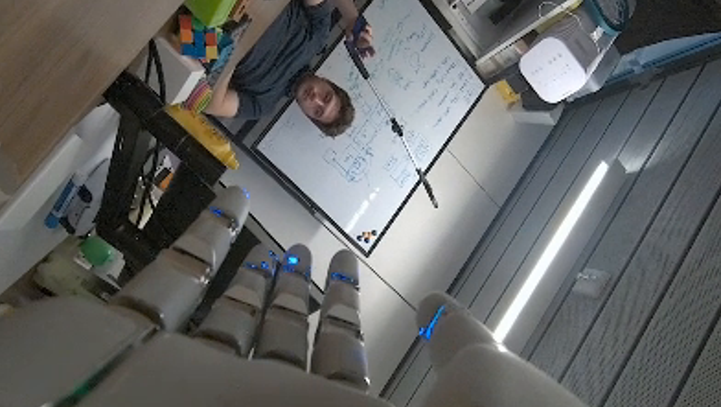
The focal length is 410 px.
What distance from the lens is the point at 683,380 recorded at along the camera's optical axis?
4.108 feet

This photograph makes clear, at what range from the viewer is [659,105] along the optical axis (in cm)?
228.9

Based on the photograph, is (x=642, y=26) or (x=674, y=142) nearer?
(x=674, y=142)

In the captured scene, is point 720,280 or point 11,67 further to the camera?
point 720,280

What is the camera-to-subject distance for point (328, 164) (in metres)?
2.07

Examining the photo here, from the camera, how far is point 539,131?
2819mm

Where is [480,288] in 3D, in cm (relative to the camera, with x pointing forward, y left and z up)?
(233.6, -70.2, -46.2)

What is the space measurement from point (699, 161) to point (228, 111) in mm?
1996

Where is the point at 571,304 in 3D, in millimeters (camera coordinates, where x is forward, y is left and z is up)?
(1787, -943, -423)

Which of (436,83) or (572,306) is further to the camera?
(436,83)

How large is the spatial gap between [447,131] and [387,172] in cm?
45.9

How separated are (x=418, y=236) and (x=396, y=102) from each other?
72.3 centimetres

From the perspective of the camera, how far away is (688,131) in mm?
1992

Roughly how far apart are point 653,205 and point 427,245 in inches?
44.49

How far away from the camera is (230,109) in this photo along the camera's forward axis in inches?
64.08

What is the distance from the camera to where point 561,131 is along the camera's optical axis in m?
2.83

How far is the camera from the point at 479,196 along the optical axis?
8.608 ft

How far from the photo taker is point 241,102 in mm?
1703

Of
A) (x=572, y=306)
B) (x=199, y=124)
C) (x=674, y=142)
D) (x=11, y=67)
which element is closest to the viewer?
(x=11, y=67)

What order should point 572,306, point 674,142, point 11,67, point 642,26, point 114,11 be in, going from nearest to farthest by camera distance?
point 11,67, point 114,11, point 572,306, point 674,142, point 642,26

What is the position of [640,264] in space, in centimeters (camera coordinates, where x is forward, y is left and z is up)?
(166.5, -115.5, -23.6)

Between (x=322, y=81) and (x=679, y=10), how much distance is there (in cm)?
181.5

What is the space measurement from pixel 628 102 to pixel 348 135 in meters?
1.72
